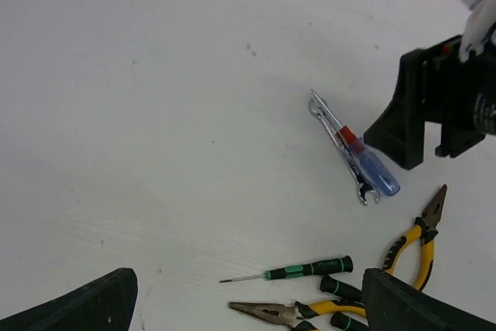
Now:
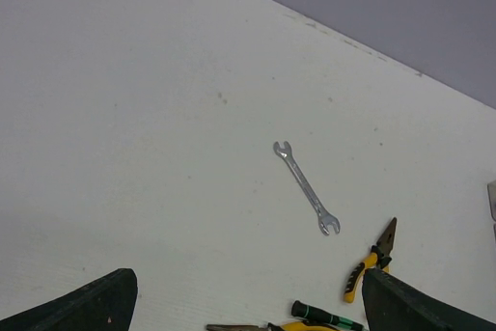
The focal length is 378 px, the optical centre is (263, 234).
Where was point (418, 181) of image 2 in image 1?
hidden
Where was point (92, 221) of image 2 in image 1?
[109, 191]
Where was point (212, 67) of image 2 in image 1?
[240, 13]
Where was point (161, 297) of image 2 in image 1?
[182, 272]
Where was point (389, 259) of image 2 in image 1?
[435, 232]
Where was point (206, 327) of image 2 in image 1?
[229, 305]
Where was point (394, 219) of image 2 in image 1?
[444, 187]
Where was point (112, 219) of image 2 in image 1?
[130, 189]
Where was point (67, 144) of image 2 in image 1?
[82, 107]
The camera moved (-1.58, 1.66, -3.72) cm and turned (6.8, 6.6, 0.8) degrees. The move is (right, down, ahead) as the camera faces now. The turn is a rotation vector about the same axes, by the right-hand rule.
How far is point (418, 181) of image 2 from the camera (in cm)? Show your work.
Same point in image 1: hidden, so can't triangulate
Estimated depth ~ 60.3 cm
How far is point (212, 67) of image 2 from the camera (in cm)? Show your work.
Same point in image 1: (240, 13)
Lens distortion: small
Corrected for the turn = (240, 13) rotated by (-6.8, -6.6, -0.8) degrees = (196, 68)
Disparity in x = 196 - 212 = -16 px
Pixels from centre = 196 - 263 = -67 px
Depth = (focal length * move right - pixels from centre * move ahead) / disparity = (378 * (-1.58) - (-67) * (-3.72)) / (-16) = (-597.24 - 249.24) / (-16) = -846.48 / (-16) = 52.9 cm
